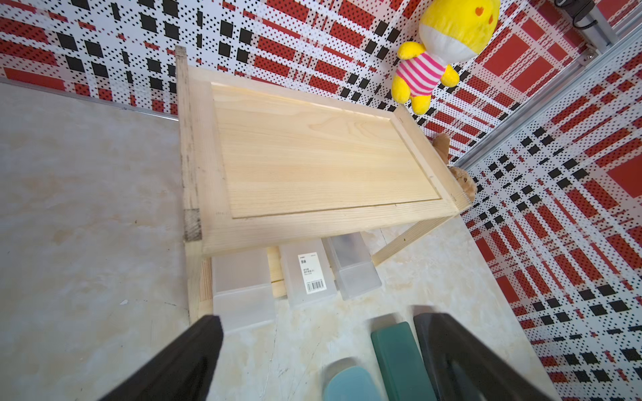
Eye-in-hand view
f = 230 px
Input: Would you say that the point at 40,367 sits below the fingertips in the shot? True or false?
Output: true
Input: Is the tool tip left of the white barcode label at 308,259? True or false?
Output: false
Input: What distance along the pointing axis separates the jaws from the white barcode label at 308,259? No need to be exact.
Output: 21 centimetres
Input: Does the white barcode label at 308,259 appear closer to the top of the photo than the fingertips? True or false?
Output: true
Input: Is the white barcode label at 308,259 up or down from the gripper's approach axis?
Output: down
